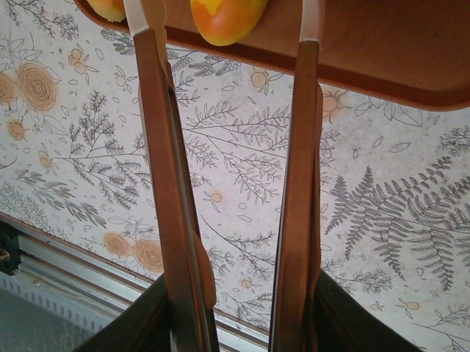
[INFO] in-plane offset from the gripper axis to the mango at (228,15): 6 millimeters left; 81 millimeters up.
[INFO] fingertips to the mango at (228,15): 127 millimeters.
